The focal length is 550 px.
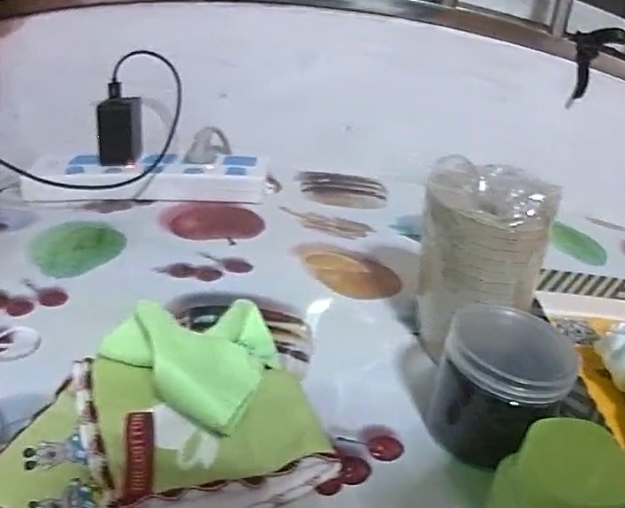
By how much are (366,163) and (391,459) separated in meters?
0.450

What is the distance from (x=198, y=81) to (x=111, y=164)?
14.5 centimetres

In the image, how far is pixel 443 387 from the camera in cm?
26.5

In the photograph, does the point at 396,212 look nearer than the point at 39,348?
No

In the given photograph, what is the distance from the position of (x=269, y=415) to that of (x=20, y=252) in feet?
0.945

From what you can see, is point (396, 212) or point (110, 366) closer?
point (110, 366)

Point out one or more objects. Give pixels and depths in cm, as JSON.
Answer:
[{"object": "folded light-green cloth", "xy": [201, 365], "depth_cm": 22.5}, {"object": "green lid", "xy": [565, 496], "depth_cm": 16.9}, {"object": "power strip", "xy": [148, 176], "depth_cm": 52.0}, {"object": "dark lidded jar", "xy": [498, 386], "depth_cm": 23.2}]

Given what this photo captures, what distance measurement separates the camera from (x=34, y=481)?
0.206 m

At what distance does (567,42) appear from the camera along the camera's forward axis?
0.587m

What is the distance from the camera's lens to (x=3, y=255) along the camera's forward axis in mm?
402

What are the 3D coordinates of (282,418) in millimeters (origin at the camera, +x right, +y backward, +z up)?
(-14, -241, -75)

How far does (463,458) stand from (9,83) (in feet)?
2.125

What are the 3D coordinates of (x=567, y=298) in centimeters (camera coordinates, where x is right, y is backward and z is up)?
(20.2, -39.9, -2.7)

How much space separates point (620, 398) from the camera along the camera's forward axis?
30.6 centimetres

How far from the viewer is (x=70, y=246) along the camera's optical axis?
42.4 cm

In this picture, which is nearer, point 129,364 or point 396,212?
point 129,364

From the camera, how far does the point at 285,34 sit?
1.918ft

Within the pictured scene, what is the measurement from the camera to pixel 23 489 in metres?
0.201
